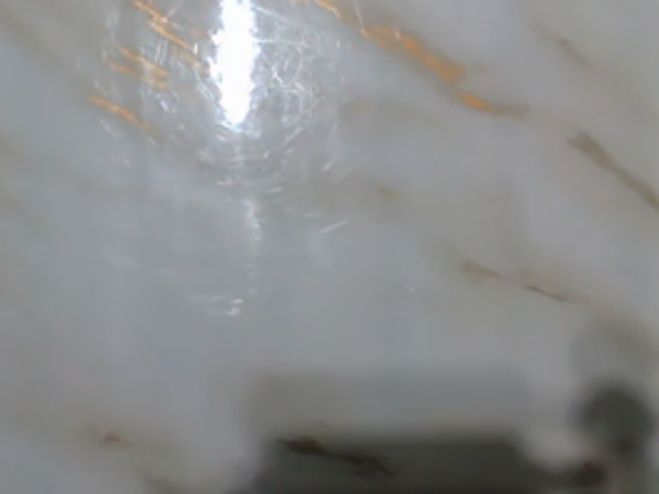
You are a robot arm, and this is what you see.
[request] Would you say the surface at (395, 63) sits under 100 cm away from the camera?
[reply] Yes
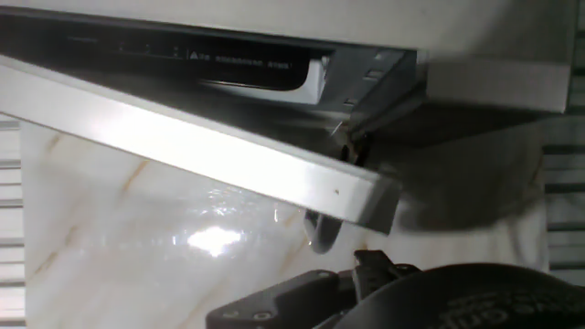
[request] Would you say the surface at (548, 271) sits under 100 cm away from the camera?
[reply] Yes
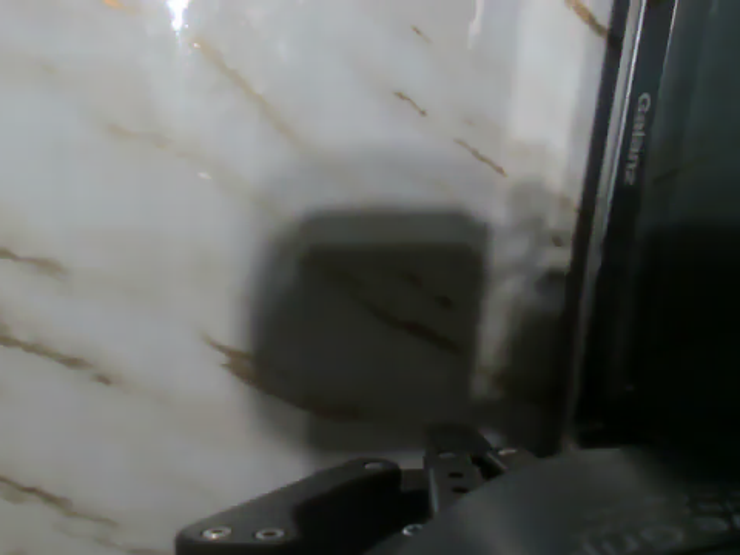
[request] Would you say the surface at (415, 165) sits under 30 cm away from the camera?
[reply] No
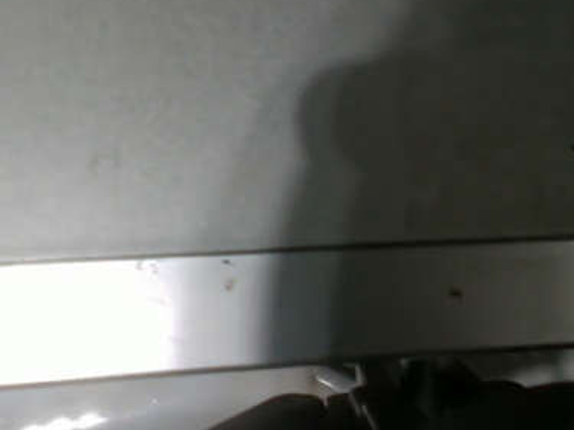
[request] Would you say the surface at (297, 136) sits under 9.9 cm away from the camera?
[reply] No
